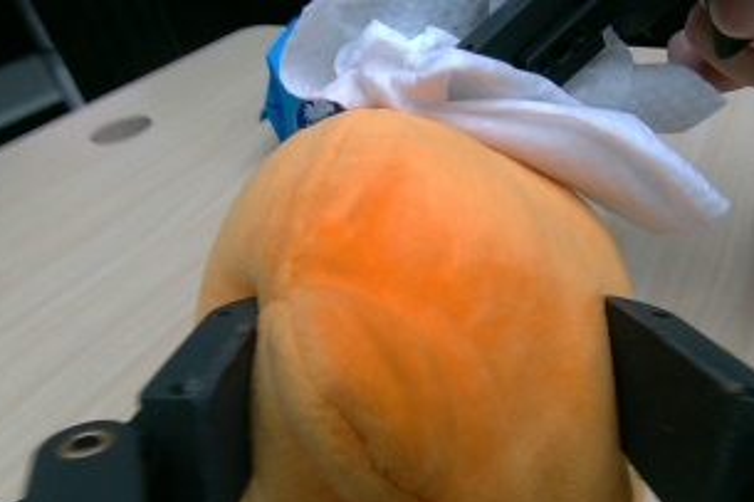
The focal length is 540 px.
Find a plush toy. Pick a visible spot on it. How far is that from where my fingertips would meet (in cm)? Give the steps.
Where the fingertips would meet: pixel (433, 332), depth ≈ 11.4 cm
Plush toy: pixel (428, 265), depth ≈ 7.9 cm
Forward = object depth - fingertip depth = 7.9 - 11.4 = -3.5 cm
Right of the fingertips ≈ -0.4 cm
Down from the fingertips ≈ -1.2 cm
Total distance = sqrt(forward^2 + right^2 + down^2) = sqrt((-3.5)^2 + (-0.4)^2 + (-1.2)^2) = 3.7 cm
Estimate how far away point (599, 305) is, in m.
0.095
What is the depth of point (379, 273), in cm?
7.9
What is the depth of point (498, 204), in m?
0.086
